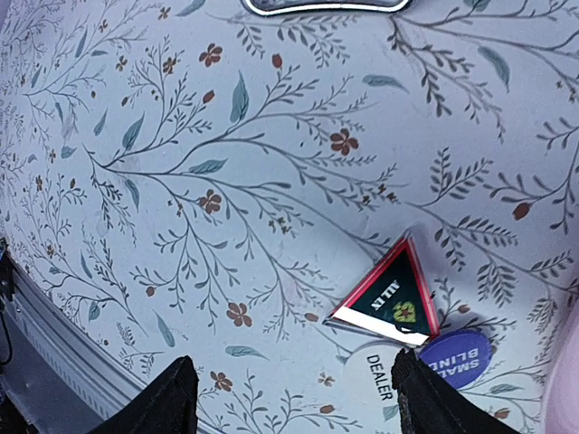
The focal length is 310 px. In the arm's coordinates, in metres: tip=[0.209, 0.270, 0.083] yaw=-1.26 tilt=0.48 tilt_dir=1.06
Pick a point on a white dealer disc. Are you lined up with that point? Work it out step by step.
White dealer disc: at (380, 371)
Where the gripper would land: (340, 298)
Error right in the image: about 0.026 m
Error up in the image: about -0.045 m
Image right, in the arm's axes = (cos(yaw), sin(yaw)) = (cos(-1.26), sin(-1.26)) = (0.306, -0.952)
Image up, in the arm's axes = (-sin(yaw), cos(yaw)) = (0.952, 0.306)
Move = error right * image right + error up * image up = 0.026 * (0.306, -0.952) + (-0.045) * (0.952, 0.306) = (-0.035, -0.039) m
New position = tip + move = (0.209, 0.270) + (-0.035, -0.039) = (0.174, 0.231) m
Distance to move = sqrt((-0.035)^2 + (-0.039)^2) = 0.052 m
Lined up (within 0.02 m)? 0.052 >= 0.02, so no
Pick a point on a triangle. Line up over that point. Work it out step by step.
Triangle: at (389, 296)
Where the gripper would land: (340, 298)
Error right in the image: about 0.027 m
Error up in the image: about 0.004 m
Image right, in the arm's axes = (cos(yaw), sin(yaw)) = (cos(-1.26), sin(-1.26)) = (0.306, -0.952)
Image up, in the arm's axes = (-sin(yaw), cos(yaw)) = (0.952, 0.306)
Move = error right * image right + error up * image up = 0.027 * (0.306, -0.952) + 0.004 * (0.952, 0.306) = (0.012, -0.024) m
New position = tip + move = (0.209, 0.270) + (0.012, -0.024) = (0.221, 0.246) m
Distance to move = sqrt(0.012^2 + (-0.024)^2) = 0.027 m
Already lined up (within 0.02 m)? 0.027 >= 0.02, so no
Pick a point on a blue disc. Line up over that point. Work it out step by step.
Blue disc: at (456, 358)
Where the gripper would land: (340, 298)
Error right in the image: about 0.067 m
Error up in the image: about -0.029 m
Image right, in the arm's axes = (cos(yaw), sin(yaw)) = (cos(-1.26), sin(-1.26)) = (0.306, -0.952)
Image up, in the arm's axes = (-sin(yaw), cos(yaw)) = (0.952, 0.306)
Move = error right * image right + error up * image up = 0.067 * (0.306, -0.952) + (-0.029) * (0.952, 0.306) = (-0.007, -0.073) m
New position = tip + move = (0.209, 0.270) + (-0.007, -0.073) = (0.202, 0.197) m
Distance to move = sqrt((-0.007)^2 + (-0.073)^2) = 0.073 m
Already lined up (within 0.02 m)? 0.073 >= 0.02, so no
